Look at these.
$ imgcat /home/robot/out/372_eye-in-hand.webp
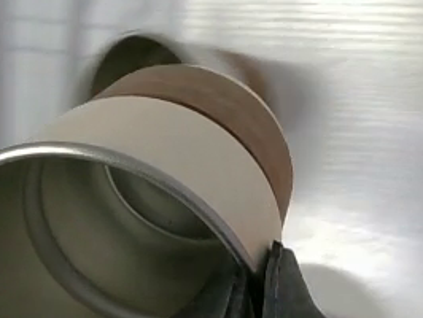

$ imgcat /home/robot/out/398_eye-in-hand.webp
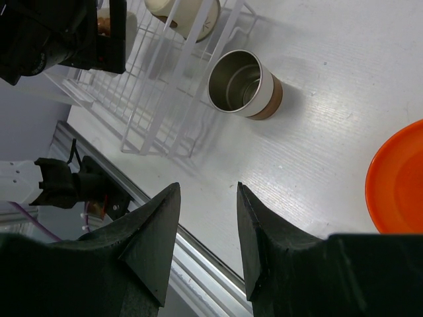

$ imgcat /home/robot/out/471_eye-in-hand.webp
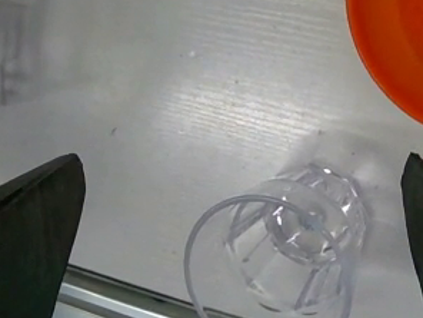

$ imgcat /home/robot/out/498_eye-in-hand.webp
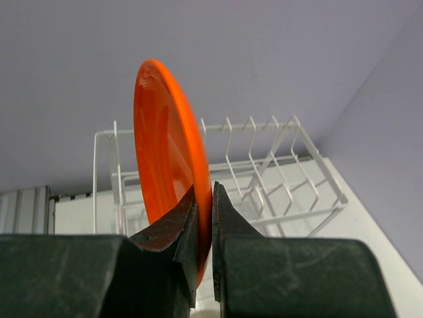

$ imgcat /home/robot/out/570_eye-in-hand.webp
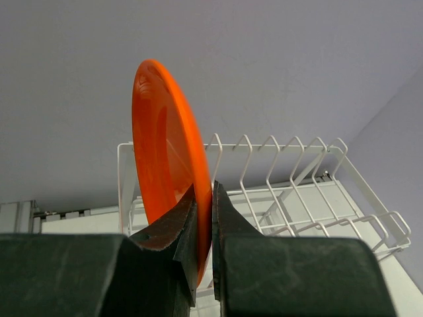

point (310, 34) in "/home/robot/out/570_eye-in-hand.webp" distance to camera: 36.1 centimeters
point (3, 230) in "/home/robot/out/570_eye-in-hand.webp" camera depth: 39.4 centimeters
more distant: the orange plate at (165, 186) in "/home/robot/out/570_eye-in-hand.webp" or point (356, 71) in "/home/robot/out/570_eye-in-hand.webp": point (356, 71) in "/home/robot/out/570_eye-in-hand.webp"
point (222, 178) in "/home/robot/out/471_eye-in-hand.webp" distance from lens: 36.8 centimeters
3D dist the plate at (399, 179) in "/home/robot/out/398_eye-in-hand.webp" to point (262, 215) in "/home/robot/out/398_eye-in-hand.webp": 24.7 centimeters
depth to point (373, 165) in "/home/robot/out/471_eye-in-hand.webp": 32.2 centimeters
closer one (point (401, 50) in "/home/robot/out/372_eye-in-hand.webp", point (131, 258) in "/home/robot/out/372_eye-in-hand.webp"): point (131, 258) in "/home/robot/out/372_eye-in-hand.webp"
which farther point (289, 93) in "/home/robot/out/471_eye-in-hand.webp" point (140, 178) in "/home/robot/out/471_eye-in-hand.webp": point (140, 178) in "/home/robot/out/471_eye-in-hand.webp"
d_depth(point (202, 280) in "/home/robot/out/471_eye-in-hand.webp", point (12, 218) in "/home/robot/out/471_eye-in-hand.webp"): 28.1 centimeters
